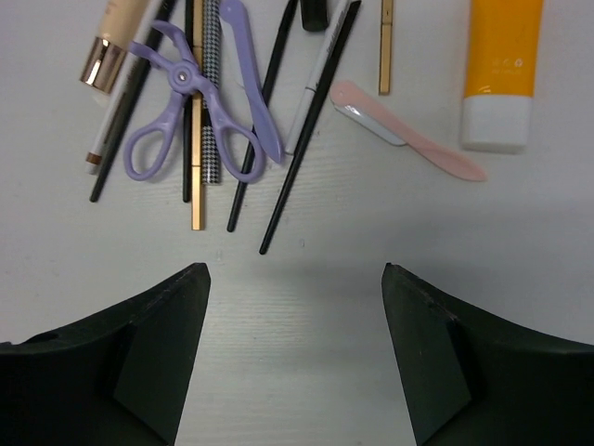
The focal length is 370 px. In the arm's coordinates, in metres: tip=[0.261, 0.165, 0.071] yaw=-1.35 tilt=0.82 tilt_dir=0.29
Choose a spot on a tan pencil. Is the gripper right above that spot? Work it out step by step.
Tan pencil: pixel (197, 190)
Spot straight below the gripper: (305, 250)
Offset right in the image ≈ -0.066 m
Offset up in the image ≈ 0.037 m
Image right, in the arm's axes = (cos(yaw), sin(yaw)) = (cos(-1.35), sin(-1.35)) = (0.219, -0.976)
Image up, in the arm's axes = (-sin(yaw), cos(yaw)) = (0.976, 0.219)
Move = offset right × image right + offset up × image up = -0.066 × (0.219, -0.976) + 0.037 × (0.976, 0.219) = (0.022, 0.073) m
Goal = tip + move = (0.261, 0.165) + (0.022, 0.073) = (0.283, 0.238) m
Distance to move = √(0.022² + 0.073²) = 0.076 m
Lined up (within 0.02 m)? 0.076 ≥ 0.02, so no
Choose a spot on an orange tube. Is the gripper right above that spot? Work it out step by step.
Orange tube: pixel (501, 60)
Spot straight below the gripper: (305, 250)
Offset right in the image ≈ 0.108 m
Offset up in the image ≈ 0.104 m
Image right, in the arm's axes = (cos(yaw), sin(yaw)) = (cos(-1.35), sin(-1.35)) = (0.219, -0.976)
Image up, in the arm's axes = (-sin(yaw), cos(yaw)) = (0.976, 0.219)
Move = offset right × image right + offset up × image up = 0.108 × (0.219, -0.976) + 0.104 × (0.976, 0.219) = (0.125, -0.083) m
Goal = tip + move = (0.261, 0.165) + (0.125, -0.083) = (0.386, 0.082) m
Distance to move = √(0.125² + (-0.083)²) = 0.150 m
Lined up (within 0.02 m)? 0.150 ≥ 0.02, so no
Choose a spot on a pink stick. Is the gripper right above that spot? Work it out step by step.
Pink stick: pixel (408, 143)
Spot straight below the gripper: (305, 250)
Offset right in the image ≈ 0.061 m
Offset up in the image ≈ 0.063 m
Image right, in the arm's axes = (cos(yaw), sin(yaw)) = (cos(-1.35), sin(-1.35)) = (0.219, -0.976)
Image up, in the arm's axes = (-sin(yaw), cos(yaw)) = (0.976, 0.219)
Move = offset right × image right + offset up × image up = 0.061 × (0.219, -0.976) + 0.063 × (0.976, 0.219) = (0.075, -0.046) m
Goal = tip + move = (0.261, 0.165) + (0.075, -0.046) = (0.336, 0.119) m
Distance to move = √(0.075² + (-0.046)²) = 0.088 m
Lined up (within 0.02 m)? 0.088 ≥ 0.02, so no
